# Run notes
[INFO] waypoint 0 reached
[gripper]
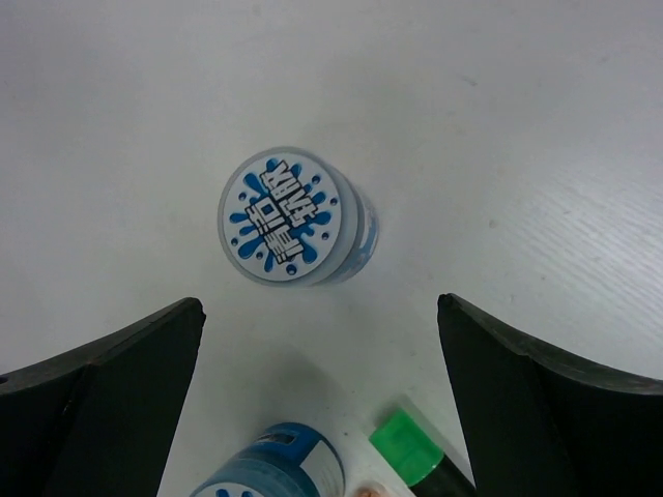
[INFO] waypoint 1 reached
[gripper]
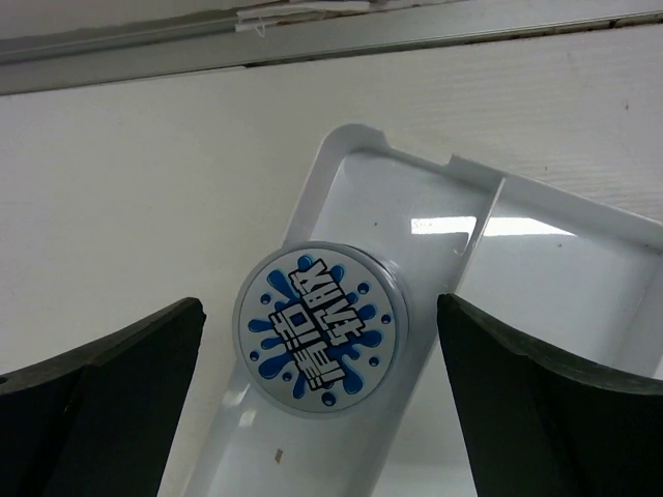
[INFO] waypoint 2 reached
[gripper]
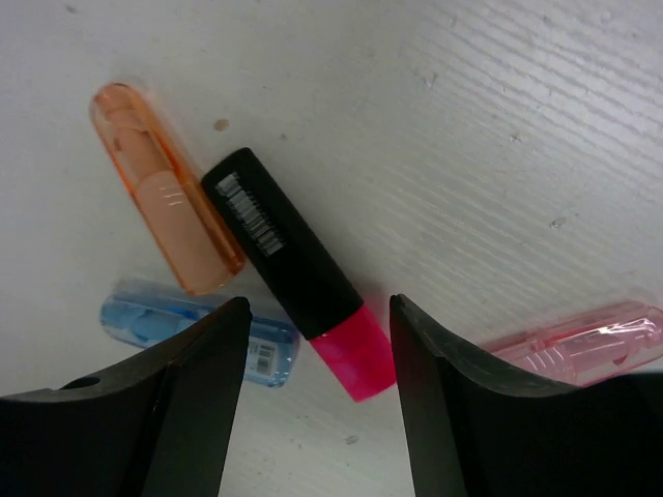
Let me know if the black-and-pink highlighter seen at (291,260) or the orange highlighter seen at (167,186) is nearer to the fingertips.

The black-and-pink highlighter

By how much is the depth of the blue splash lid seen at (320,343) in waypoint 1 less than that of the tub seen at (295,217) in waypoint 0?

0.037 m

